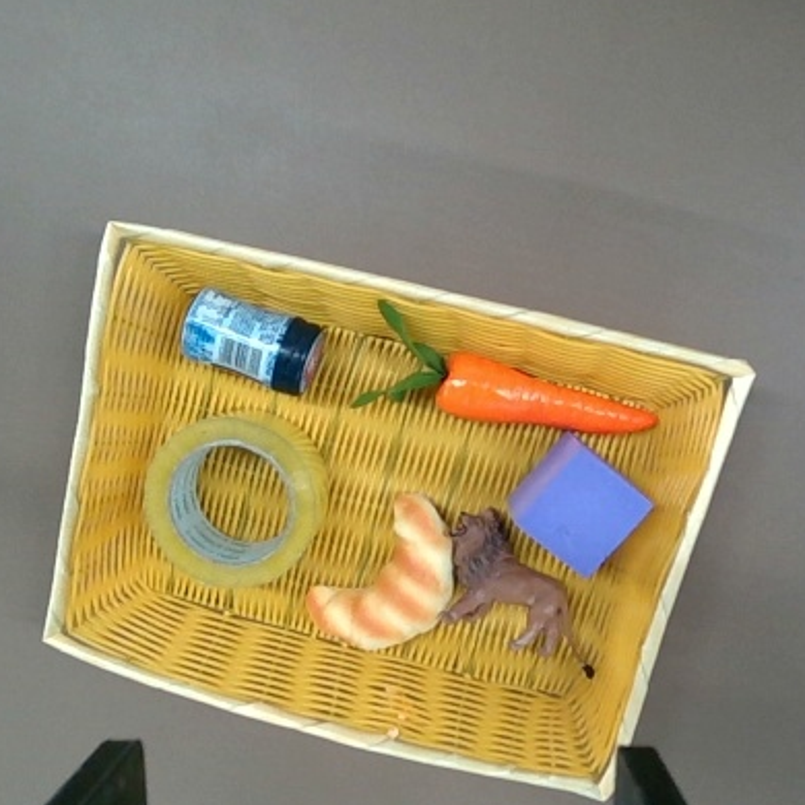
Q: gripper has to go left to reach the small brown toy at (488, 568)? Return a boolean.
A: false
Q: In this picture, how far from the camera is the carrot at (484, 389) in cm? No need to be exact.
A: 50
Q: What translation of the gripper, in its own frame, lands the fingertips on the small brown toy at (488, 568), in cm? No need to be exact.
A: 5 right, 4 down, 36 forward
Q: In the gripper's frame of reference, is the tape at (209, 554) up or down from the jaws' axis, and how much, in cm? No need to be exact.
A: 3 down
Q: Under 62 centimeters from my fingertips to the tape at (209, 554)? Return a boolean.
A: true
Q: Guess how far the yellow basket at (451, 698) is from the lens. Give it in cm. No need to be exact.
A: 55
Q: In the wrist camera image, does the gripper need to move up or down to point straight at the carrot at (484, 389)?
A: up
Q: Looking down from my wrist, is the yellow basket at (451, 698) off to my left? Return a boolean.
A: false
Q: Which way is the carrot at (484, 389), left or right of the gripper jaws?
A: right
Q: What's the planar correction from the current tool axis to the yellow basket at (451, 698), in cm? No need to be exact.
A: 2 right, 14 down
